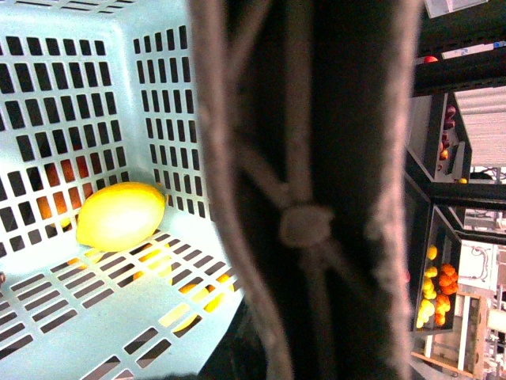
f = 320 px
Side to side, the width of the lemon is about 7.9 centimeters.
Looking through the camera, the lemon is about 29.2 centimeters away.
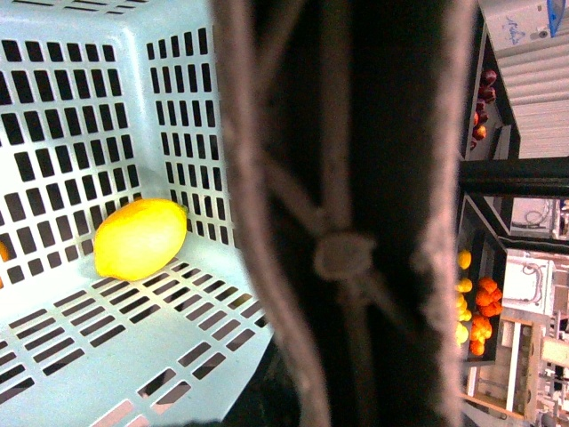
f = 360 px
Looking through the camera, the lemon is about 29.2 centimeters away.
